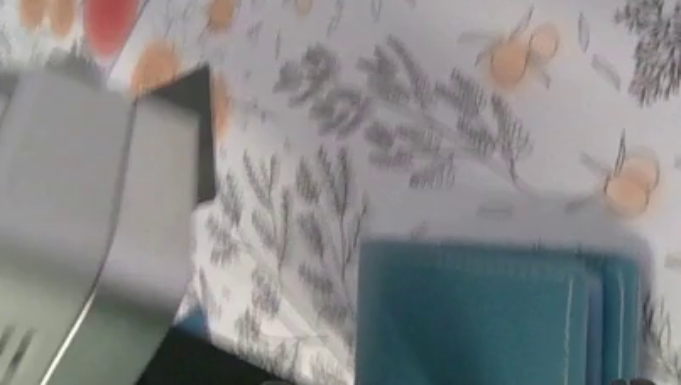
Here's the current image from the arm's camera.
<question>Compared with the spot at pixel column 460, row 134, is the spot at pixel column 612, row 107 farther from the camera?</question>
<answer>no</answer>
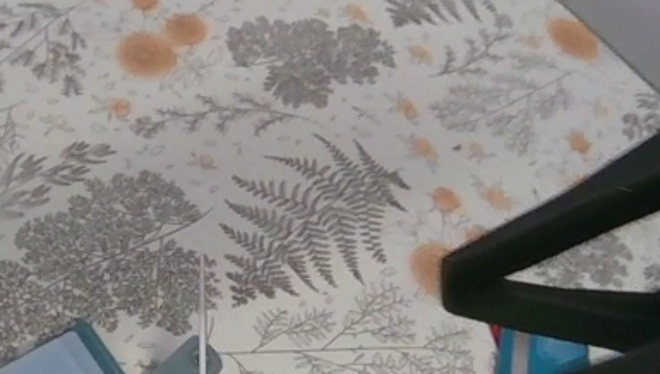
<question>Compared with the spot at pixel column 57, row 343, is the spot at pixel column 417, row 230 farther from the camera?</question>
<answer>yes</answer>
